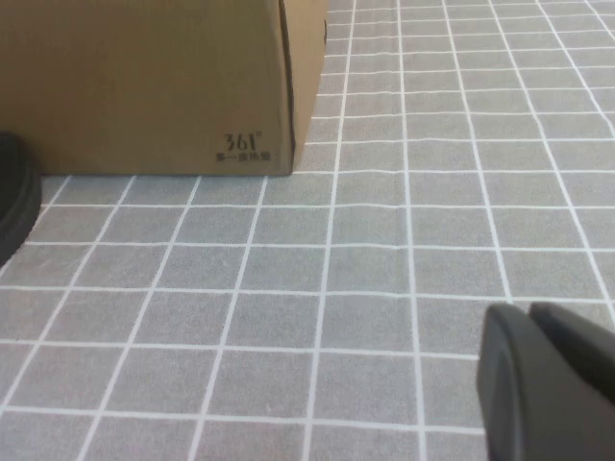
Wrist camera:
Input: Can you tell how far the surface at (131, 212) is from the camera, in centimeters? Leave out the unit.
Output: 38.8
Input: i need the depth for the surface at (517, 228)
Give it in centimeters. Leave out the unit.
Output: 34.7
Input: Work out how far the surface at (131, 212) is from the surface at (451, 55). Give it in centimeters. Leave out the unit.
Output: 33.2
